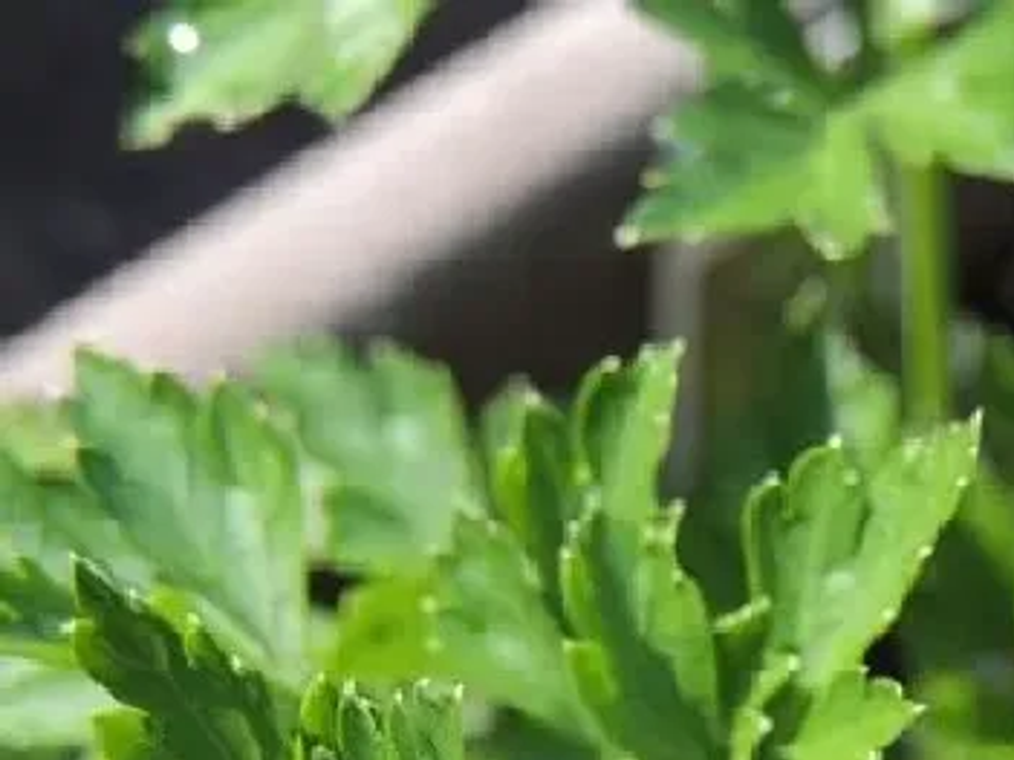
What is the distance between pixel (561, 44) and the green stem at (925, 293), measured point to point (cm)? A rough figure will do. 6 centimeters
Tell me how far it is between pixel (247, 62) and pixel (830, 668). (in cm) A rough figure will do. 6 centimeters
In this picture, how far from the camera is pixel (247, 62) (cm)? A rough figure will do. 27 centimeters
Which of these is closer to the viewer: the green stem at (925, 293) or pixel (830, 668)? Pixel (830, 668)
